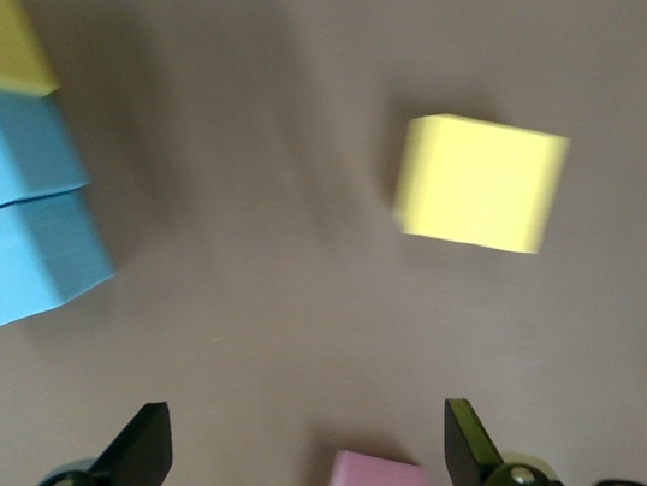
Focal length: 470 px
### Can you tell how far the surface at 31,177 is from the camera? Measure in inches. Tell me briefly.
About 9.9 inches from the camera.

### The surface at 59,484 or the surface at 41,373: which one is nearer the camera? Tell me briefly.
the surface at 59,484

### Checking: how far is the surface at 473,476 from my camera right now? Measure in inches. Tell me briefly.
Around 4.5 inches.

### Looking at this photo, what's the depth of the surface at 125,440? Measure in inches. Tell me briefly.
About 4.9 inches.

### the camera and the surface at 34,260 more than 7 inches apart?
Yes

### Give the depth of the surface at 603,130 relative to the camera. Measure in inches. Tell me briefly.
That's 10.9 inches.

